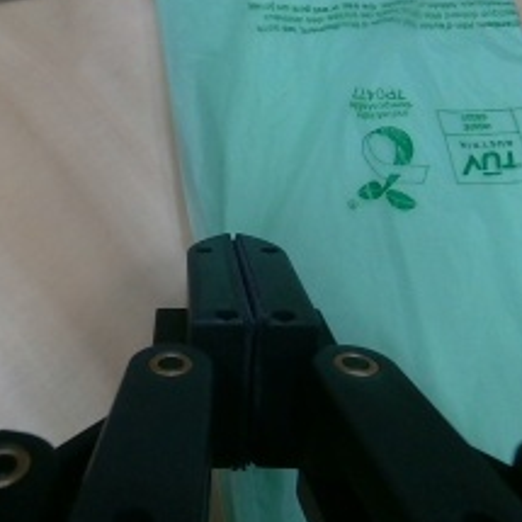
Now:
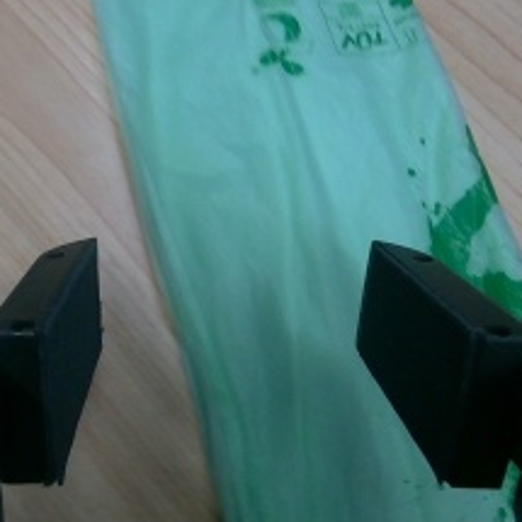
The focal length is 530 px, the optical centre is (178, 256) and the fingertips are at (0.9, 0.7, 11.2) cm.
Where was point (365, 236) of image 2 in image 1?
[480, 436]
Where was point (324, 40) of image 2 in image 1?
[441, 163]
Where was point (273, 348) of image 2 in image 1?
out of view
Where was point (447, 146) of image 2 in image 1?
out of view
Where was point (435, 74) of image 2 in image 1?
out of view
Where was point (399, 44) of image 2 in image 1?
out of view
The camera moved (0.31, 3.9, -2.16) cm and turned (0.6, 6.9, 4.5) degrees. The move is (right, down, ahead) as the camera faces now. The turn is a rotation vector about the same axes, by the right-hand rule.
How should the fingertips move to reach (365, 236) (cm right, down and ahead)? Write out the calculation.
In image 1: (480, 436)
Lens distortion: small
With the camera's turn undone = (480, 436) rotated by (-0.6, -6.9, -4.5) degrees = (414, 411)
Disparity in y = 411 - 236 = 175 px
Pixels from centre = 411 - 256 = 155 px
Depth = (focal length · move down - pixels from centre · move ahead) / disparity = (530 · 3.9 - 155 · (-2.16)) / 175 = (2067 - (-334.8)) / 175 = 2401.8 / 175 = 13.7 cm
Right of the camera = (x - centre x) · depth / focal length = (365 - 178) · 13.7 / 530 = 4.8 cm
Down from the camera = (y - centre y) · depth / focal length = (236 - 256) · 13.7 / 530 = -0.5 cm
From the fingertips = (right, down, depth) - fingertips = (4.8, -0.5, 13.7) - (0.9, 0.7, 11.2) = (3.9, -1.2, 2.5) cm
Between the fingers? no
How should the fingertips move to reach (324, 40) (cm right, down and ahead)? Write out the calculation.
In image 1: (441, 163)
Lens distortion: small
With the camera's turn undone = (441, 163) rotated by (-0.6, -6.9, -4.5) degrees = (358, 156)
Disparity in y = 156 - 40 = 116 px
Pixels from centre = 156 - 256 = -100 px
Depth = (focal length · move down - pixels from centre · move ahead) / disparity = (530 · 3.9 - (-100) · (-2.16)) / 116 = (2067 - 216) / 116 = 1851 / 116 = 16.0 cm
Right of the camera = (x - centre x) · depth / focal length = (324 - 178) · 16.0 / 530 = 4.4 cm
Down from the camera = (y - centre y) · depth / focal length = (40 - 256) · 16.0 / 530 = -6.5 cm
From the fingertips = (right, down, depth) - fingertips = (4.4, -6.5, 16.0) - (0.9, 0.7, 11.2) = (3.5, -7.2, 4.8) cm
Between the fingers? no
